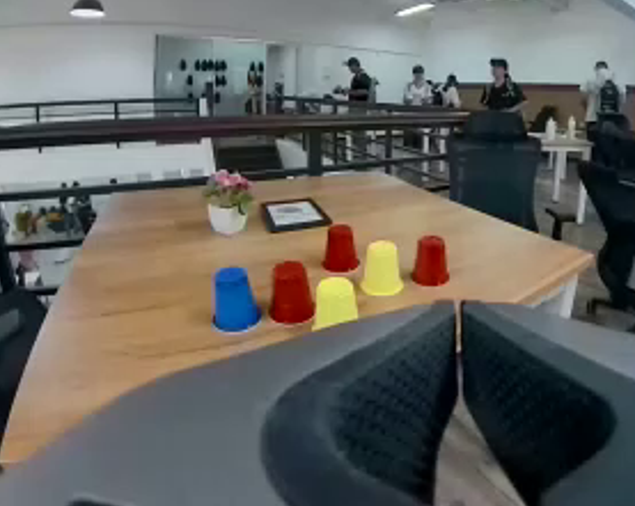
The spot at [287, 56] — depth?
About 5.17 m

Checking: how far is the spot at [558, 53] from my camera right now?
About 3.63 m

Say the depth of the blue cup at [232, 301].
About 0.54 m

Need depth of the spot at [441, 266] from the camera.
About 0.61 m

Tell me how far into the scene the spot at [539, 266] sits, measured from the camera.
About 0.62 m

